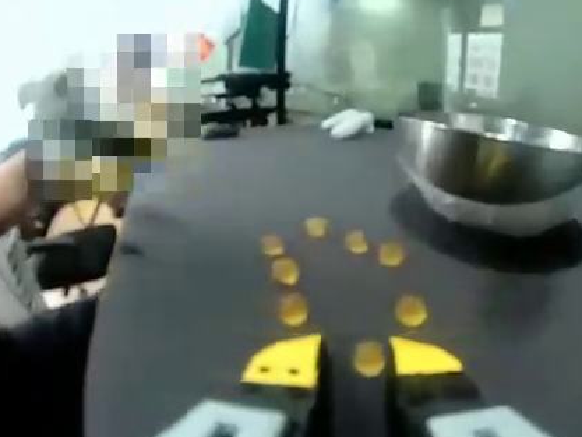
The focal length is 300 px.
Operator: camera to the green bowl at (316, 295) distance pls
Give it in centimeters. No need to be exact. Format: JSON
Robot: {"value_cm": null}
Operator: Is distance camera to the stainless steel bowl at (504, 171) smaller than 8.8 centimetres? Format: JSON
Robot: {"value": false}
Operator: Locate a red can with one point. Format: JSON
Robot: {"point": null}
